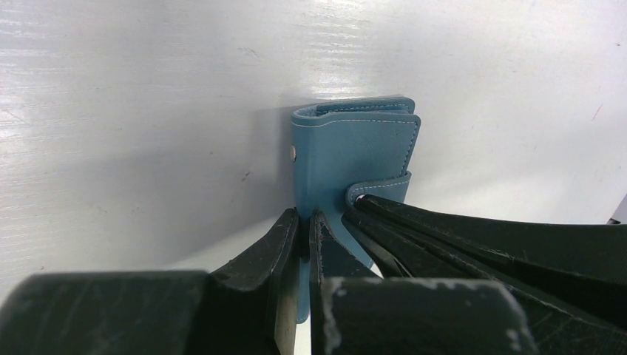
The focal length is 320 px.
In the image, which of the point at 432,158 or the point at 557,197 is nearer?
the point at 432,158

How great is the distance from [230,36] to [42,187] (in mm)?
79

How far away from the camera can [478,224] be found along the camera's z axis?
0.372ft

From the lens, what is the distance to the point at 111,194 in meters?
0.115

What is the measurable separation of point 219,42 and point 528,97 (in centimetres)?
22.3

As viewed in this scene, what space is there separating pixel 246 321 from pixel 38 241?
0.343 ft

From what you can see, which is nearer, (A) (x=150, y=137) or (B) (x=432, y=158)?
(A) (x=150, y=137)

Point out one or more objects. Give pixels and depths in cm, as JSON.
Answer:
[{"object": "card holder", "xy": [356, 155], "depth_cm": 15.0}]

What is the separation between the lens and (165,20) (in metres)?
0.099

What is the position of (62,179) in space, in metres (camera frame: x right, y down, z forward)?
(-0.085, -0.001, 0.105)

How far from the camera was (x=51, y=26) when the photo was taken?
0.087m

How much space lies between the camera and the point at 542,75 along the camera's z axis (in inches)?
8.92

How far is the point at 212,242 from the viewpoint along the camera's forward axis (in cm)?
14.8

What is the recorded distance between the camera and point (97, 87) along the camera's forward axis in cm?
9.8

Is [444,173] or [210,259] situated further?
[444,173]

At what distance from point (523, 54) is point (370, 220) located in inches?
6.23

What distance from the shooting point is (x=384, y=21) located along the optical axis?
0.140 m

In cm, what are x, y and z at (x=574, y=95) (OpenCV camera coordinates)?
(21.5, -7.2, 26.6)
